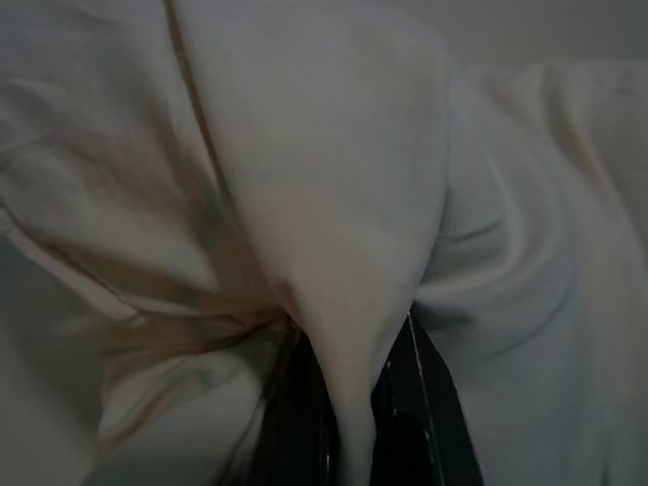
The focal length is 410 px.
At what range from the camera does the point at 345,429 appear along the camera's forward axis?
0.07 m

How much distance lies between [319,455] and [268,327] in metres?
0.04

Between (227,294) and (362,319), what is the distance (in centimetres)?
4.2

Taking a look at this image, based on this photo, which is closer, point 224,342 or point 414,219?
point 414,219

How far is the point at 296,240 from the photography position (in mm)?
77

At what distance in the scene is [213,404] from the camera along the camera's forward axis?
85 millimetres

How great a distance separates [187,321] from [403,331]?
61 mm

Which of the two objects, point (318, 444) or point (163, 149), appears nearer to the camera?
point (318, 444)

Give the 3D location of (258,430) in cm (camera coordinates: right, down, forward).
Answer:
(-1.3, 3.6, 7.7)

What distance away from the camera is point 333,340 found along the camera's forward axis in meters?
0.07

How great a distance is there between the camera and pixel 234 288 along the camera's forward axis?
0.320ft

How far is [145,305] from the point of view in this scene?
0.351 ft

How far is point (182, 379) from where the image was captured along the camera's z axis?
3.83 inches

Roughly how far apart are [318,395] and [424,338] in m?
0.02

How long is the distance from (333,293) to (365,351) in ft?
0.04

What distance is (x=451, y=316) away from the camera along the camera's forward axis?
0.304ft

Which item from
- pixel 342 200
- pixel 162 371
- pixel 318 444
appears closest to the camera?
pixel 318 444

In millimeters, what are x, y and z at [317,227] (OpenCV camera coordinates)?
(-2, -2, 78)

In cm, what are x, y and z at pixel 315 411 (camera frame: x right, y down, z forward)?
(-0.2, 2.7, 6.4)

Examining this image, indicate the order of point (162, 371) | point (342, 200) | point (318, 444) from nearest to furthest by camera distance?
point (318, 444)
point (342, 200)
point (162, 371)

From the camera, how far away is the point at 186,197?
96mm

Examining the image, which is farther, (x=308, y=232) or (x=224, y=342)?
(x=224, y=342)
